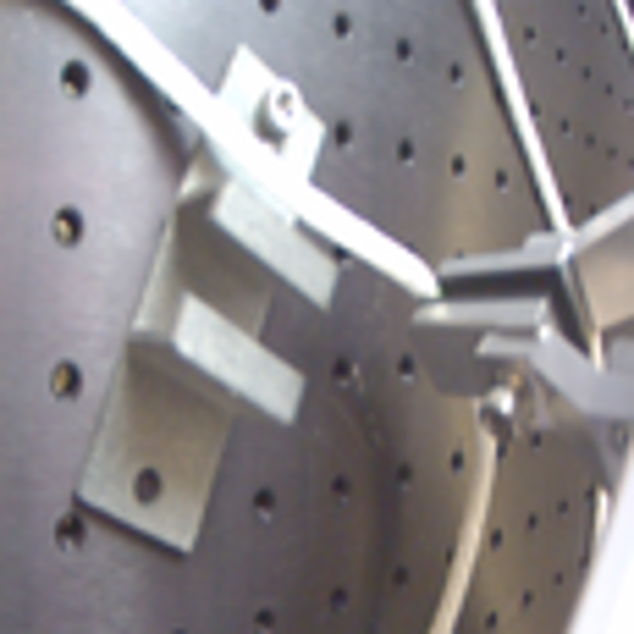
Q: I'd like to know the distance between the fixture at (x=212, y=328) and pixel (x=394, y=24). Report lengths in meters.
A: 0.10 m
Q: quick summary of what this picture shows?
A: A blurry, tilted close-up of a metal bracket with two protruding tabs on a grey surface with rows of holes, with a metal gripper-like mechanism and pale cables or rods around it.
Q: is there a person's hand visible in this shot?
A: No, no hand visible.
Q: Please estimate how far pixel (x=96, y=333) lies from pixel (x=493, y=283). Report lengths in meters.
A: 0.09 m
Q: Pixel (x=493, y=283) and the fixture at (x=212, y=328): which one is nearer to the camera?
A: the fixture at (x=212, y=328)
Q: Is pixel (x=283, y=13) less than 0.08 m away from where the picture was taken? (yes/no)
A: no
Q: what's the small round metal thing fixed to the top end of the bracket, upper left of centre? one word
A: Screw
